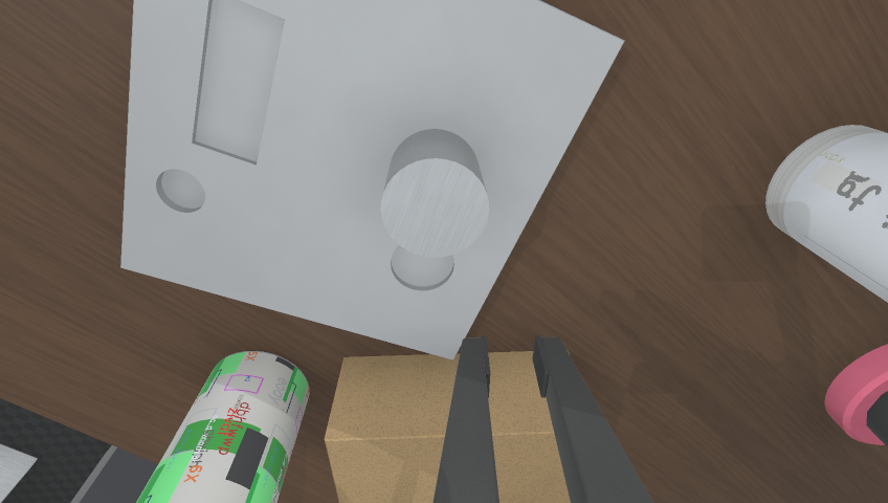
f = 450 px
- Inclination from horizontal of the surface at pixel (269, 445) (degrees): 90 deg
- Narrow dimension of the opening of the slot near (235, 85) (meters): 0.031 m
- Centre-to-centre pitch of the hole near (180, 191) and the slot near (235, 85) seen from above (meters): 0.064 m
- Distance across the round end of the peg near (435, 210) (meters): 0.045 m
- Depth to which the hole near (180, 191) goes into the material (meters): 0.005 m
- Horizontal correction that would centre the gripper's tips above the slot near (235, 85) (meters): 0.121 m
